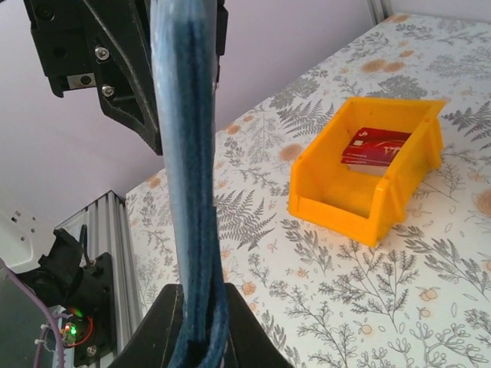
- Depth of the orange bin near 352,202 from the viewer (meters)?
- Roughly 0.448 meters from the viewpoint.
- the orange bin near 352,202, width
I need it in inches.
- 5.1 inches, roughly.
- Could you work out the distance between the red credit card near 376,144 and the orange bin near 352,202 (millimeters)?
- That's roughly 83 millimeters.
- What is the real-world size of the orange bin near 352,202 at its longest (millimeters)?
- Somewhere around 185 millimeters.
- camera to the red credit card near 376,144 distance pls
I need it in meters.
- 0.453 meters from the camera.
